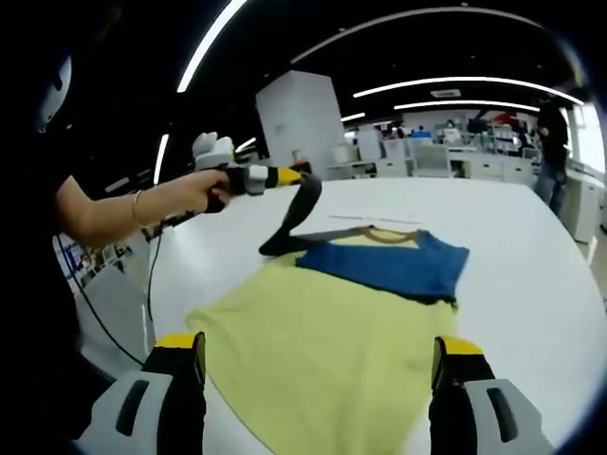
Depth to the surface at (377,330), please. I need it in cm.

~20.9 cm.

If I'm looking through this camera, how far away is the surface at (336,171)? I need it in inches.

~119.5 in.

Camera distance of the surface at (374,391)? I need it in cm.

~14.3 cm.

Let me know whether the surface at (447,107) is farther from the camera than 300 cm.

Yes.

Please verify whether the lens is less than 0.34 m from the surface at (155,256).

No.

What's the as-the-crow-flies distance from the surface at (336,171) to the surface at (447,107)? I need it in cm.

~491.1 cm.

